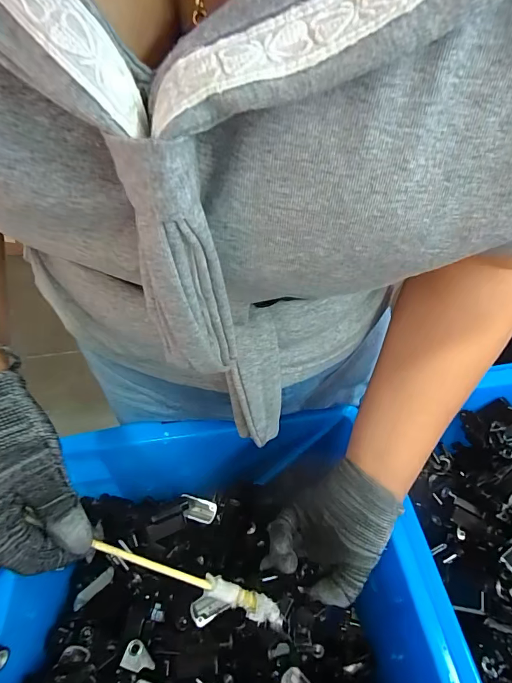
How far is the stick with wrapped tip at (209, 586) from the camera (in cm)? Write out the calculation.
Opposite edges: (96, 539), (284, 625)
True size ≈ 15.4 cm
Size in pixels = √((284 - 96)² + (625 - 539)²) = 207 px
Focal length ≈ 400 px
Distance = focal length × true size / size in pixels = 400 × 15.4 / 207 = 29.8 cm
